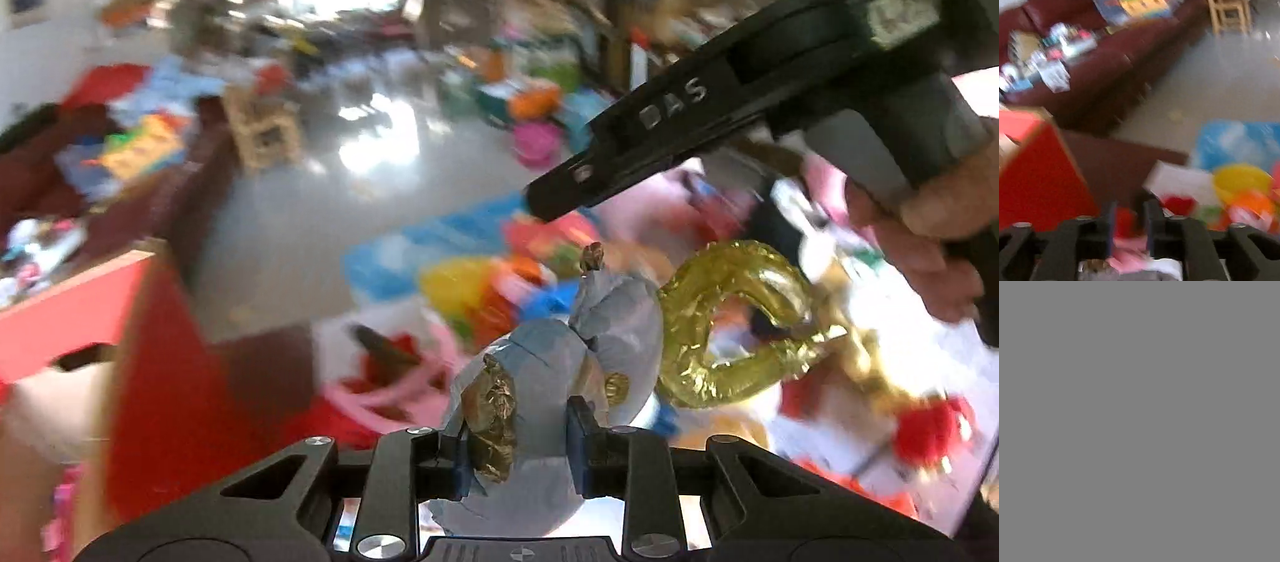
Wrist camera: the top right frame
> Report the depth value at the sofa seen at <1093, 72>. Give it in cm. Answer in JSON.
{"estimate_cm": 138}
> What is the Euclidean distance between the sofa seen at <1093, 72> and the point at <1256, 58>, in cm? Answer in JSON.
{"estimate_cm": 132}
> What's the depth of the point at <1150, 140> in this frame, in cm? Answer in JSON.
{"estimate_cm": 150}
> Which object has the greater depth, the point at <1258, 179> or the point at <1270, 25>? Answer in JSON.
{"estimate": "point at <1270, 25>"}
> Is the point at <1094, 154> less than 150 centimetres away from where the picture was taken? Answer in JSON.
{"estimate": true}
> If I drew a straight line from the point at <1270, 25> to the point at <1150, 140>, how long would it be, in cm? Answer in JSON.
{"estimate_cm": 202}
